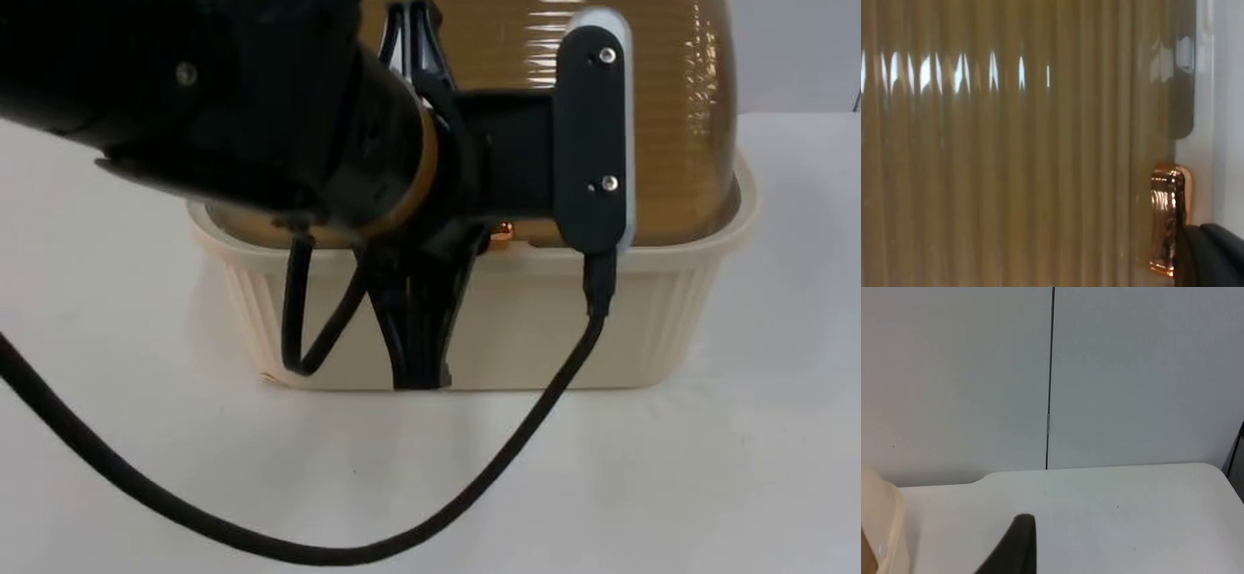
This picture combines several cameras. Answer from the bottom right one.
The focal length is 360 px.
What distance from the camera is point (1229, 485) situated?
29.62 inches

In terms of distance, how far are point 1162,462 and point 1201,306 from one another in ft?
1.12

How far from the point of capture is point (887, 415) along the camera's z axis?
63.8 cm

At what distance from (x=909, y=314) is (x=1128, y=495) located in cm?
49.6

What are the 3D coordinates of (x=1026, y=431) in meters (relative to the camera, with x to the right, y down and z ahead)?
(-0.048, -0.019, 0.688)

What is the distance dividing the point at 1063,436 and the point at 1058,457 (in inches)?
2.19

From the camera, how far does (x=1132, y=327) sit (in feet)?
1.86

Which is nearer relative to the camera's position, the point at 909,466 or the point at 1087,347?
the point at 1087,347

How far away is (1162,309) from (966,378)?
0.33 metres

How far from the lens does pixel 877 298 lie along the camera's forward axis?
1.663 ft

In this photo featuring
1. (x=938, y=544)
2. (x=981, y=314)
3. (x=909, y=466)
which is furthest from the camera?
(x=909, y=466)

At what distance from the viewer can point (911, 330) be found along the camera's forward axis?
21.27 inches

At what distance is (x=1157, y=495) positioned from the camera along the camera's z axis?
72.3cm

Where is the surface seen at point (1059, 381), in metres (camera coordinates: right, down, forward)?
(0.013, -0.101, 0.621)

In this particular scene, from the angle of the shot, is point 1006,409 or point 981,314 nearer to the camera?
point 981,314

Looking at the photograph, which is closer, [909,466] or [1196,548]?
[1196,548]

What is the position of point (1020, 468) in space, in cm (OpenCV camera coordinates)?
(-6.4, 5.9, 75.7)

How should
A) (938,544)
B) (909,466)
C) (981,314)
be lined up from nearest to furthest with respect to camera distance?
(981,314) → (938,544) → (909,466)

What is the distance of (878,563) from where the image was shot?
43.2cm

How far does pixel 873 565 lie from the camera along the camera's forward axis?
0.43 metres

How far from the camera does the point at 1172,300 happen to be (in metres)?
0.55

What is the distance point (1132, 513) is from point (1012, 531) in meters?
0.61

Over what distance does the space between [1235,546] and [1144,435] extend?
25.2 centimetres
